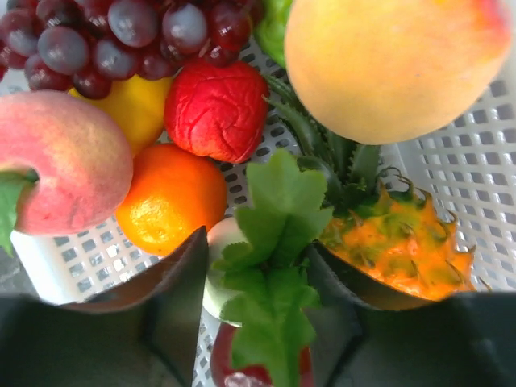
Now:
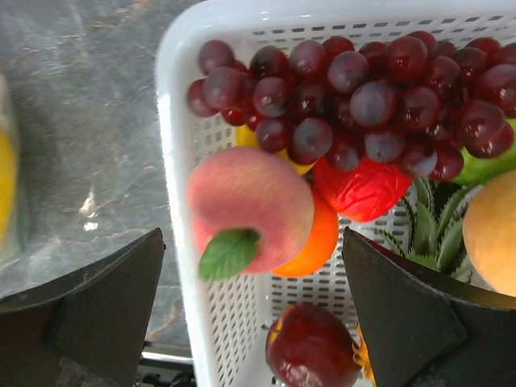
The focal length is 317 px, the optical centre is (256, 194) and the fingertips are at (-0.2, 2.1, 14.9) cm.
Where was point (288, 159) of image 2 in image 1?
[77, 95]
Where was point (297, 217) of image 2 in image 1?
[56, 128]
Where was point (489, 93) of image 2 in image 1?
out of view
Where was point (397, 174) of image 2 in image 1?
[223, 78]
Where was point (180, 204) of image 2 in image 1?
out of view
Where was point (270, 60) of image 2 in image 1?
out of view
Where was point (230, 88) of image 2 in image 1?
out of view
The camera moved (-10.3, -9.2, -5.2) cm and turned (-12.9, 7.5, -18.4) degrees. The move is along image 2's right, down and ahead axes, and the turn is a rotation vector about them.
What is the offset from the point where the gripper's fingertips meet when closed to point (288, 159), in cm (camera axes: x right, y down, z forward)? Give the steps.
Match in image 1: (77, 95)
Lens distortion: small
Corrected for the turn = (77, 95) rotated by (12.9, -7.5, 18.4) degrees = (53, -78)
Shift in y = -78 - 159 = -237 px
Pixels from centre = -78 - 194 = -272 px
Depth = (focal length * move down - pixels from centre * move ahead) / shift = (317 * (-9.2) - (-272) * (-5.2)) / (-237) = (-2916.4 - 1414.4) / (-237) = -4330.8 / (-237) = 18.3 cm
Right of the camera = (x - centre x) * depth / focal length = (288 - 256) * 18.3 / 317 = 1.8 cm
Down from the camera = (y - centre y) * depth / focal length = (159 - 194) * 18.3 / 317 = -2.0 cm
Offset = (right, down, depth) - fingertips = (1.8, -2.0, 18.3) - (-0.2, 2.1, 14.9) = (2.0, -4.1, 3.4) cm
Between the fingers? no
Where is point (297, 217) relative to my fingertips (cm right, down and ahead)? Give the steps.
Match in image 1: (56, 128)
Lens distortion: small
Corrected for the turn = (56, 128) rotated by (12.9, -7.5, 18.4) degrees = (18, -45)
Shift in x = 18 - 297 = -279 px
Pixels from centre = 18 - 256 = -238 px
Depth = (focal length * move right - pixels from centre * move ahead) / shift = (317 * (-10.3) - (-238) * (-5.2)) / (-279) = (-3265.1 - 1237.6) / (-279) = -4502.7 / (-279) = 16.1 cm
Right of the camera = (x - centre x) * depth / focal length = (297 - 256) * 16.1 / 317 = 2.1 cm
Down from the camera = (y - centre y) * depth / focal length = (217 - 194) * 16.1 / 317 = 1.2 cm
Offset = (right, down, depth) - fingertips = (2.1, 1.2, 16.1) - (-0.2, 2.1, 14.9) = (2.3, -0.9, 1.2) cm
Between the fingers? no
